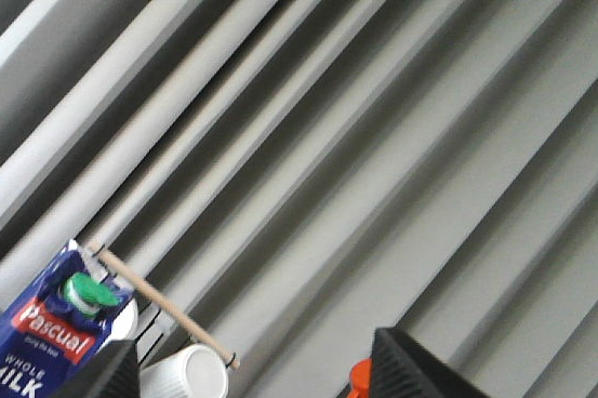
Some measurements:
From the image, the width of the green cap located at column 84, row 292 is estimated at 2.9 cm.
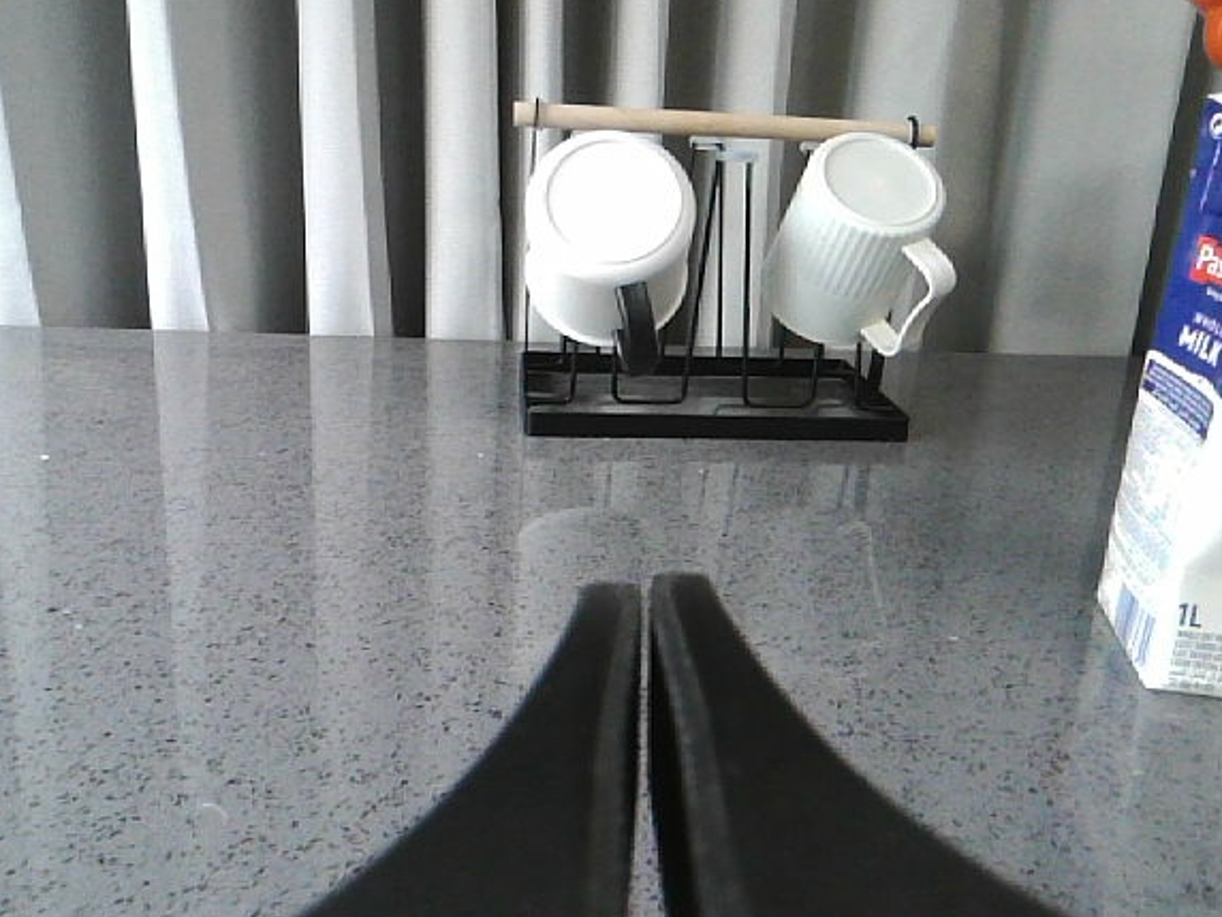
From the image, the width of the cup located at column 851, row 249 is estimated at 10.0 cm.
